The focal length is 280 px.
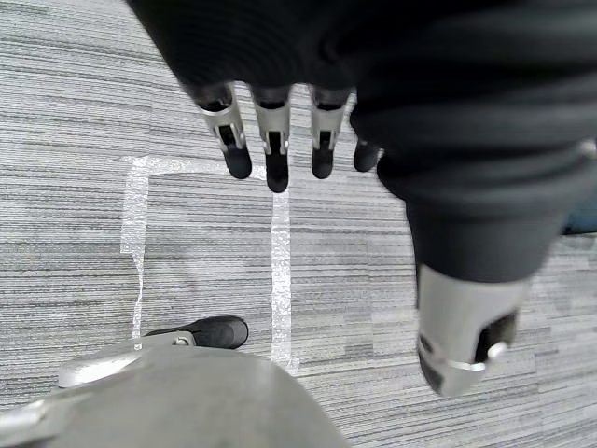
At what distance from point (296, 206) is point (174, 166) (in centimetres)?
25.2

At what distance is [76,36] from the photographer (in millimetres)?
529

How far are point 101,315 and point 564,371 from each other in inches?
44.65

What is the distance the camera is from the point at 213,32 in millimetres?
63

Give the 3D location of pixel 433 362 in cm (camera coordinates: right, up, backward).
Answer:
(3.0, -3.1, -6.7)

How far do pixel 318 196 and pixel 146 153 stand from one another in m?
0.350

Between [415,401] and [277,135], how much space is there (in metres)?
0.690

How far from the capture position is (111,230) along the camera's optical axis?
50.8cm

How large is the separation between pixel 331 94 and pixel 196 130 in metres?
0.546

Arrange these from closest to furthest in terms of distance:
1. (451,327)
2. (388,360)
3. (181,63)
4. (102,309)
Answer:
(451,327), (181,63), (102,309), (388,360)

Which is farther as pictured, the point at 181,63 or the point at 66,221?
the point at 66,221

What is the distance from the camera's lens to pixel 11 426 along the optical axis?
0.097m

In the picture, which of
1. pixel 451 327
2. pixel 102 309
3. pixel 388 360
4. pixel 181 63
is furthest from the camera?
pixel 388 360

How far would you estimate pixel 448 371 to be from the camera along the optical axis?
0.219 ft

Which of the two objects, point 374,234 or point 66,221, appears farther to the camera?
point 374,234

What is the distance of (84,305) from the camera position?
483 mm

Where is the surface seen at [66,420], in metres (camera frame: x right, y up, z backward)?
(-0.090, -0.070, -0.103)

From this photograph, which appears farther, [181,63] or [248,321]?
[248,321]

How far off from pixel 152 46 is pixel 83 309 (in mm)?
520

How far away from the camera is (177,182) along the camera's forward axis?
0.548 metres

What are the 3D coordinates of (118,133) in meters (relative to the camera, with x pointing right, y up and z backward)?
(-0.357, 0.186, -0.530)

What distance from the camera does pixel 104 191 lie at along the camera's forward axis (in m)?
0.513

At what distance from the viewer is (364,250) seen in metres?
0.639
